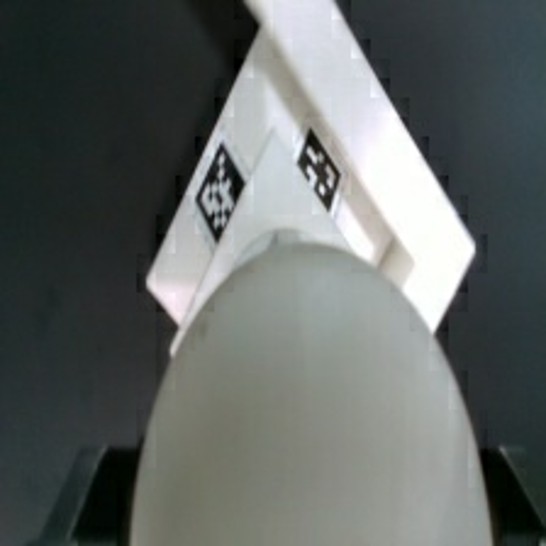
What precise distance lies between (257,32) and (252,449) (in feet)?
0.47

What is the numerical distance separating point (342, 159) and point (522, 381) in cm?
13.2

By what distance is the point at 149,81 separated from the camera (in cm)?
18.0

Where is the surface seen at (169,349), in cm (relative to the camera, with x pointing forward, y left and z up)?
(20.0, 5.6, -2.4)

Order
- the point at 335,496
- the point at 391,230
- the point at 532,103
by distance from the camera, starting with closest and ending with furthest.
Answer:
the point at 335,496 < the point at 391,230 < the point at 532,103

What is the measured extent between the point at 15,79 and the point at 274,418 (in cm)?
17.5

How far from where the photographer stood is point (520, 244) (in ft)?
0.68

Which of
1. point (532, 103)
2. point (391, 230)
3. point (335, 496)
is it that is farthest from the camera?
point (532, 103)

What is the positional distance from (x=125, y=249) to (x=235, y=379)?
14.5 cm

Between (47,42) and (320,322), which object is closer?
(320,322)

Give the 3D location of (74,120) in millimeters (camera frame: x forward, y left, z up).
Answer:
(180, 94, 39)

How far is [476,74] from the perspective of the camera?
0.19 meters

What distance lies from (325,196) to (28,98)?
139mm

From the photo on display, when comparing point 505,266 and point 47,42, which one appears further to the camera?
point 505,266

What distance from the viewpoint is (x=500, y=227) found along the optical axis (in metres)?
0.20

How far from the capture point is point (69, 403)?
0.20 m

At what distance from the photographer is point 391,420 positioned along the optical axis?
0.06 metres

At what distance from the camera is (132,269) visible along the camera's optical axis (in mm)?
192

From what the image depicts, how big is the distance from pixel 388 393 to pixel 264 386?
0.068ft

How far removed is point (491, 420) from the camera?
22.1 cm

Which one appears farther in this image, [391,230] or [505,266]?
[505,266]

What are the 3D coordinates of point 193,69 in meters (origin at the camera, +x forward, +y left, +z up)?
(0.180, 0.039, 0.052)

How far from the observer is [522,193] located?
202 millimetres
